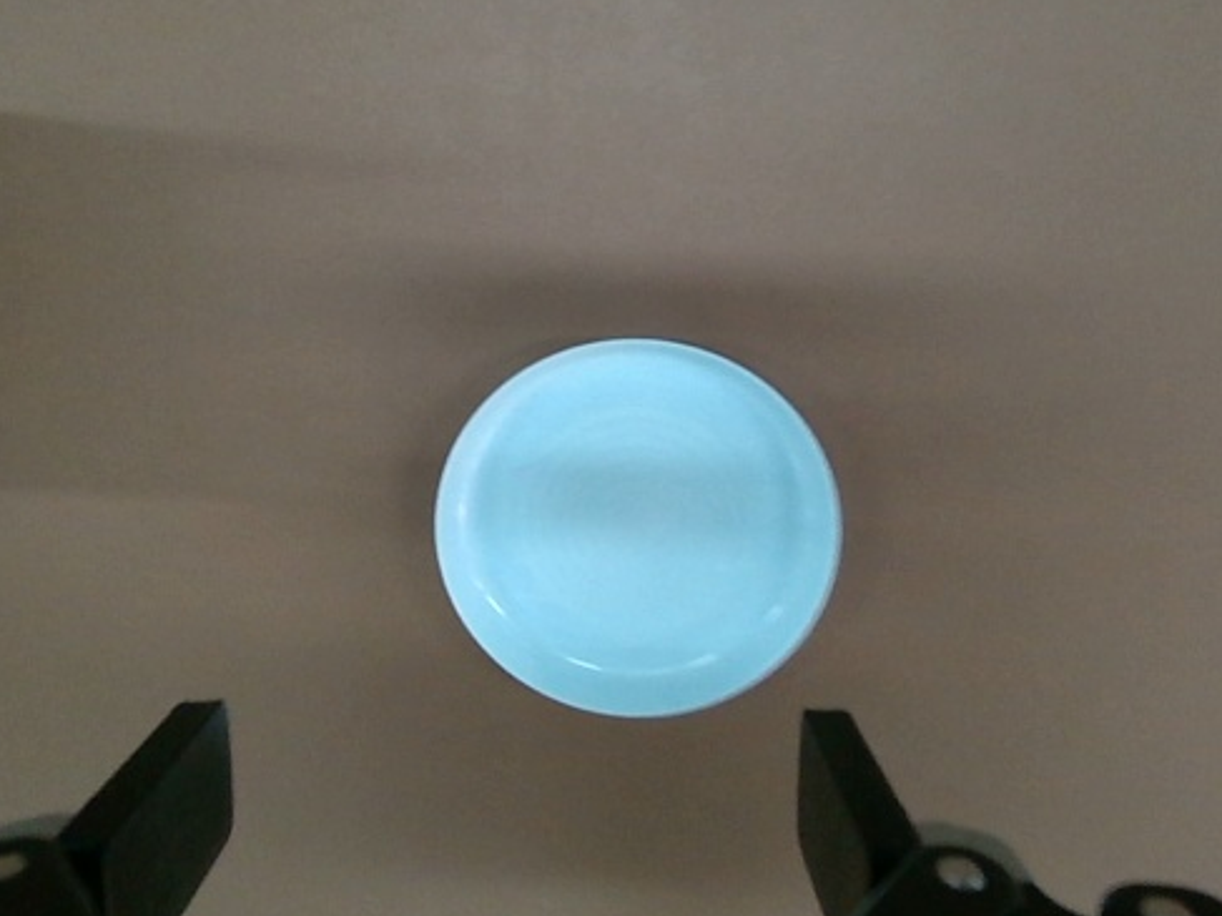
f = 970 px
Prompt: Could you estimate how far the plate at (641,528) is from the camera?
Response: 0.464 m

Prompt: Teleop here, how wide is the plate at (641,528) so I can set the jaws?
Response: 0.187 m

